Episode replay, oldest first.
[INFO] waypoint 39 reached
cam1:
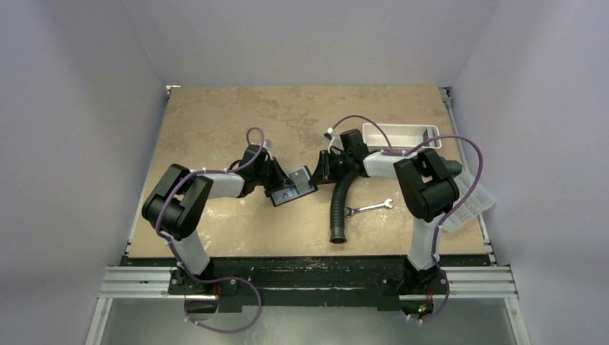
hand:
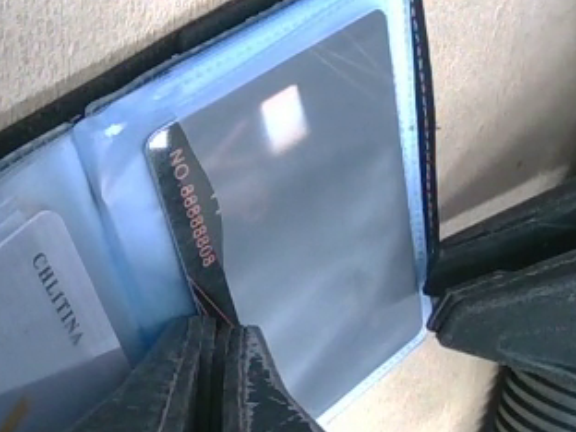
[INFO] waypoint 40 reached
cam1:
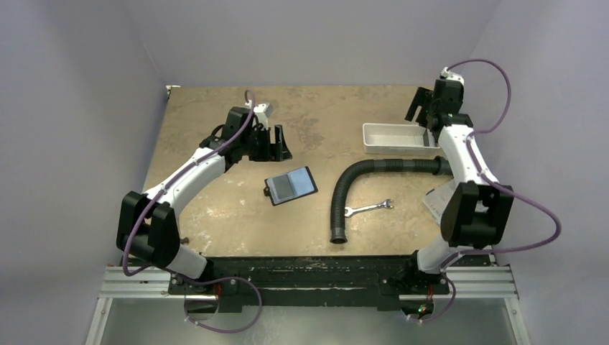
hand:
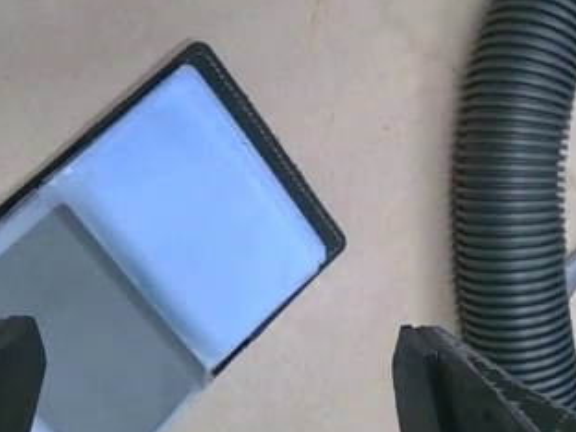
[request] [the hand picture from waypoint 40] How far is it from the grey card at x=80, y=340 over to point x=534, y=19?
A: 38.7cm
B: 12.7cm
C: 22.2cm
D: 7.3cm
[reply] C: 22.2cm
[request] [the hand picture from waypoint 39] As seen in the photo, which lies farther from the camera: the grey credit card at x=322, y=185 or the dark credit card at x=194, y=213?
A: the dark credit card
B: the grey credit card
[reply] B: the grey credit card
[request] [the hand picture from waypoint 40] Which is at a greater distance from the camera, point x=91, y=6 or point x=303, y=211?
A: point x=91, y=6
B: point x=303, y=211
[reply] B: point x=303, y=211
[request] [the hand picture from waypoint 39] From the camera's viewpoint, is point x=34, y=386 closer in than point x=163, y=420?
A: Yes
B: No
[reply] B: No
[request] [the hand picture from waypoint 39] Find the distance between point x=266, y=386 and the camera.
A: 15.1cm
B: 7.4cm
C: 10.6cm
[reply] C: 10.6cm
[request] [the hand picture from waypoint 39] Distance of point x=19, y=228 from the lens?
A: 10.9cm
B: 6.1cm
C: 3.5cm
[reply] A: 10.9cm
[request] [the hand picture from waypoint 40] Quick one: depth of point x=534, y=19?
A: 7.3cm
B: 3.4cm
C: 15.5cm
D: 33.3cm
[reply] D: 33.3cm
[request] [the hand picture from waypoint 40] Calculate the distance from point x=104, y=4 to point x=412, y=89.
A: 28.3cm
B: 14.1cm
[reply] B: 14.1cm
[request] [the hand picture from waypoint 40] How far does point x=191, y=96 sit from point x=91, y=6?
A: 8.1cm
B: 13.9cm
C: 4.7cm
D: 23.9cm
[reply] C: 4.7cm
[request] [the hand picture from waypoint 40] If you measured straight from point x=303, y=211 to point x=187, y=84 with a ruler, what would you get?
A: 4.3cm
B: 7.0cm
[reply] B: 7.0cm
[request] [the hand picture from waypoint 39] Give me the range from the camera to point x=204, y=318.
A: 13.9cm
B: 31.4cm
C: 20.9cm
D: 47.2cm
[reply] A: 13.9cm
